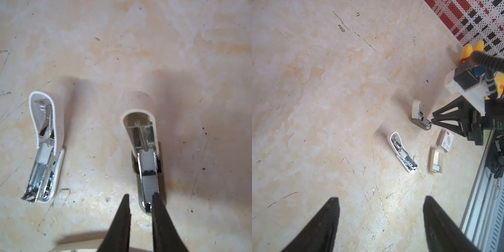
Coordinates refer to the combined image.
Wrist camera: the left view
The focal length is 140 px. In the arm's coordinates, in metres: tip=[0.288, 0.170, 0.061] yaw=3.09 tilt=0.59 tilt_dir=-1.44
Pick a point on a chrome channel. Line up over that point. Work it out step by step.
Chrome channel: pixel (148, 185)
Where the gripper would land: (142, 187)
Error right in the image ≈ 0.005 m
Error up in the image ≈ 0.002 m
Image right, in the arm's axes = (cos(yaw), sin(yaw)) = (cos(3.09), sin(3.09)) = (-0.999, 0.052)
Image up, in the arm's axes = (-sin(yaw), cos(yaw)) = (-0.052, -0.999)
Move = error right × image right + error up × image up = 0.005 × (-0.999, 0.052) + 0.002 × (-0.052, -0.999) = (-0.005, -0.002) m
New position = tip + move = (0.288, 0.170) + (-0.005, -0.002) = (0.283, 0.168) m
Length of the move = √((-0.005)² + (-0.002)²) = 0.005 m
Already lined up (within 0.02 m)? 0.005 < 0.02, so yes
